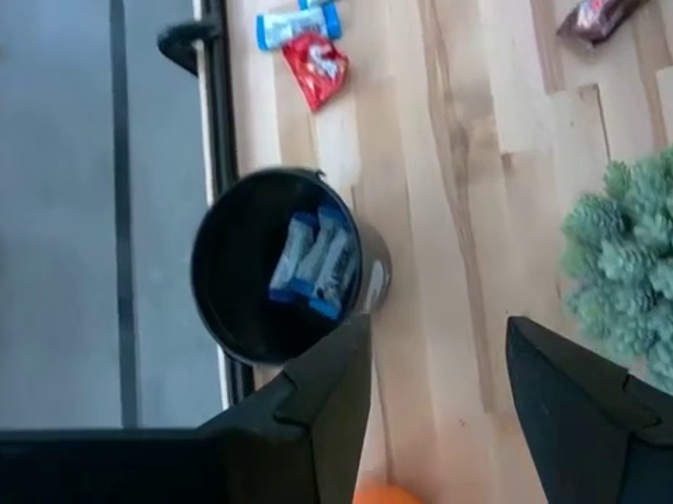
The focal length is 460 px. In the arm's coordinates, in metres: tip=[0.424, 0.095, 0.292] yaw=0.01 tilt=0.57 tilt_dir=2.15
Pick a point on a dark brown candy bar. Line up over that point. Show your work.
Dark brown candy bar: at (599, 21)
Where the gripper would land: (526, 317)
Error right in the picture ≈ 0.068 m
Error up in the picture ≈ 0.235 m
Picture right, in the arm's axes = (cos(yaw), sin(yaw)) = (cos(0.01), sin(0.01)) = (1.000, 0.010)
Picture up, in the arm's axes = (-sin(yaw), cos(yaw)) = (-0.010, 1.000)
Move = error right · picture right + error up · picture up = 0.068 · (1.000, 0.010) + 0.235 · (-0.010, 1.000) = (0.066, 0.236) m
New position = tip + move = (0.424, 0.095) + (0.066, 0.236) = (0.490, 0.331) m
Distance to move = √(0.066² + 0.236²) = 0.245 m
Lined up already (within 0.02 m)? 0.245 ≥ 0.02, so no
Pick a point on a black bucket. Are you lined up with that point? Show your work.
Black bucket: at (262, 329)
Where the gripper would land: (526, 317)
Error right in the picture ≈ -0.212 m
Error up in the picture ≈ -0.009 m
Picture right, in the arm's axes = (cos(yaw), sin(yaw)) = (cos(0.01), sin(0.01)) = (1.000, 0.010)
Picture up, in the arm's axes = (-sin(yaw), cos(yaw)) = (-0.010, 1.000)
Move = error right · picture right + error up · picture up = -0.212 · (1.000, 0.010) + (-0.009) · (-0.010, 1.000) = (-0.212, -0.011) m
New position = tip + move = (0.424, 0.095) + (-0.212, -0.011) = (0.212, 0.084) m
Distance to move = √((-0.212)² + (-0.011)²) = 0.212 m
Lined up (within 0.02 m)? 0.212 ≥ 0.02, so no
